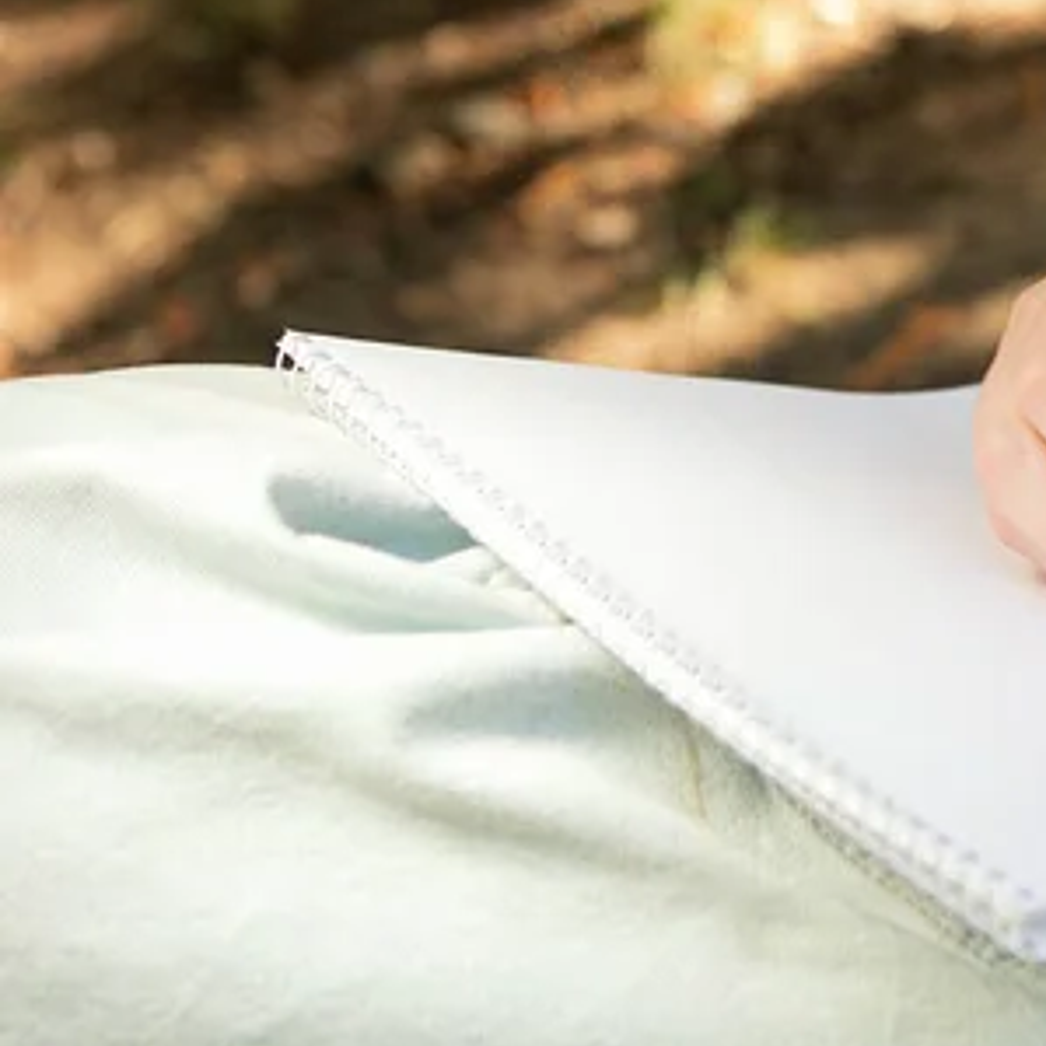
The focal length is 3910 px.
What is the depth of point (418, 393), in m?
0.89
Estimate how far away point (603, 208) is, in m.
1.56
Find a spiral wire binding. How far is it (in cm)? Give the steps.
Position in the image: (676, 669)
Edges: (278, 348), (1033, 949)
Size in the image = √((1033 − 278)² + (949 − 348)²) = 965 px
Physical size ≈ 20.4 cm
Depth = focal length × physical size / size in the image = 3910 × 20.4 / 965 = 82.7 cm
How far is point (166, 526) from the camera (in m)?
0.87
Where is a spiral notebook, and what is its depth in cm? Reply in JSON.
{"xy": [984, 648], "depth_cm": 85.6}
